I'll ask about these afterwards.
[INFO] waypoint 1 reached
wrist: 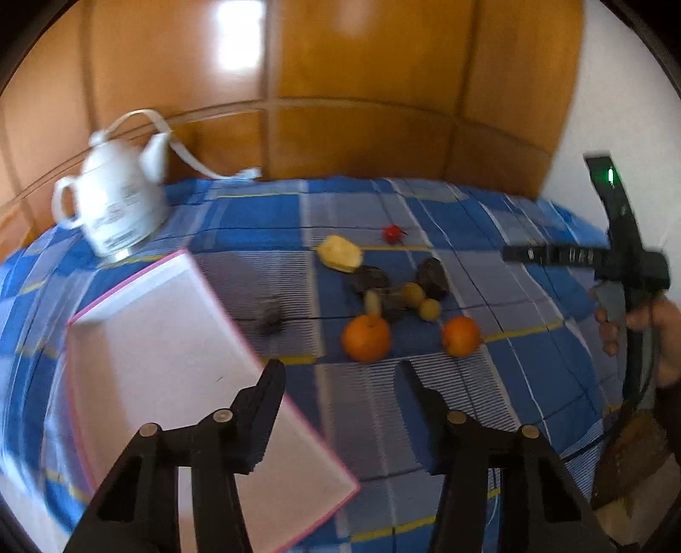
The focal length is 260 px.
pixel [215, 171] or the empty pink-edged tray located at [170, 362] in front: The empty pink-edged tray located at [170, 362]
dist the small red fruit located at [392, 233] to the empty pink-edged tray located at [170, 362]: 30.5 cm
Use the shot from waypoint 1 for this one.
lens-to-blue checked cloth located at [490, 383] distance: 21.6 cm
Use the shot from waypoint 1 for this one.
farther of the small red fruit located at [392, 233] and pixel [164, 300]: The small red fruit located at [392, 233]
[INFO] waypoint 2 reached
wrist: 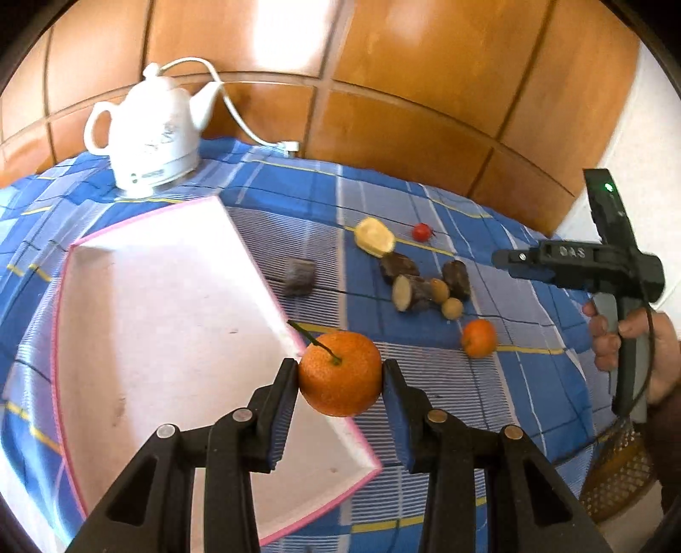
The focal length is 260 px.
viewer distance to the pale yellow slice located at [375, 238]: 28.5 cm
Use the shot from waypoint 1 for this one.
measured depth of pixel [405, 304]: 24.3 cm
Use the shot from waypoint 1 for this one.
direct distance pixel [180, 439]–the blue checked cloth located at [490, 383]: 25.5 cm
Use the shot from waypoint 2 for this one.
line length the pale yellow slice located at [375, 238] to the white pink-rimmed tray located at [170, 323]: 22.3 cm
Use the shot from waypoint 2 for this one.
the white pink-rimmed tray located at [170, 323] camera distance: 17.7 cm
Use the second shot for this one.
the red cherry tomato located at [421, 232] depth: 33.9 cm
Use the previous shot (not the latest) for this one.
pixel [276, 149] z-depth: 43.2 cm
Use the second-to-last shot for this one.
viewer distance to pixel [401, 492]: 15.0 cm
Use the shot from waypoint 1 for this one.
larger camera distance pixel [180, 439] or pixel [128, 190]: Pixel [128, 190]
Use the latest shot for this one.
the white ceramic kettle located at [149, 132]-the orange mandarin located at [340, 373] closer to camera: The orange mandarin
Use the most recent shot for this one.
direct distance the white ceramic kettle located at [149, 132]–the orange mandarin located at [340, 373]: 36.6 cm
